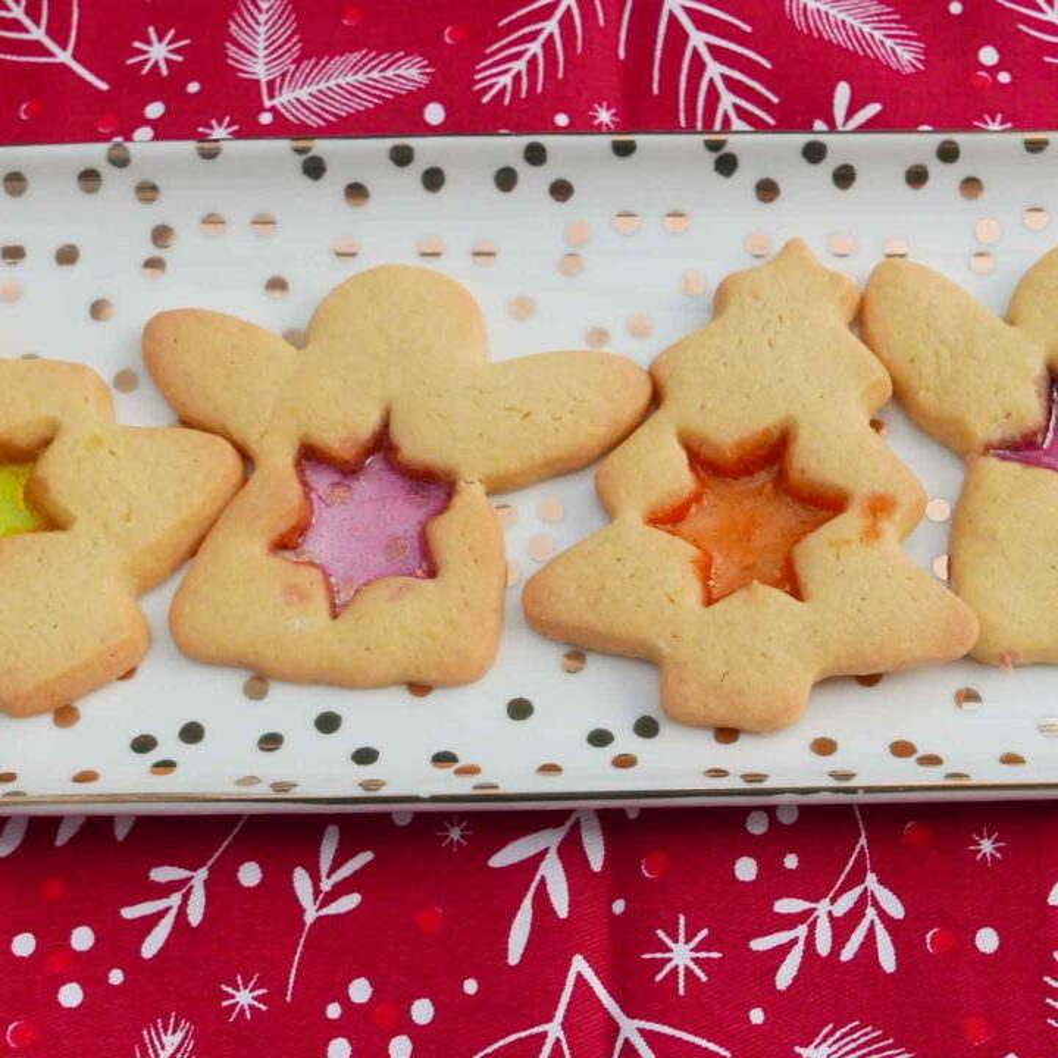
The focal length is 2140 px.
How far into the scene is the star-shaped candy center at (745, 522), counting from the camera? It's about 339 mm away.
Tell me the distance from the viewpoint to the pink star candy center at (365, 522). The pink star candy center at (365, 522) sits about 339 mm away.
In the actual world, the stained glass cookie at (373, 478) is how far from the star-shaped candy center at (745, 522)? They're about 60 mm apart.
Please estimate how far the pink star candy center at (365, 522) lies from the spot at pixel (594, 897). The distance is about 69 mm.
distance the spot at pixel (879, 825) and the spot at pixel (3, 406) Best guess: 153 mm.
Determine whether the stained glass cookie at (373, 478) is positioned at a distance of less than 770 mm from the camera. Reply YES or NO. YES
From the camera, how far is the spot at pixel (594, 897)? I'd estimate 321 mm.
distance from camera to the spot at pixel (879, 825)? The camera is 323 mm from the spot at pixel (879, 825).
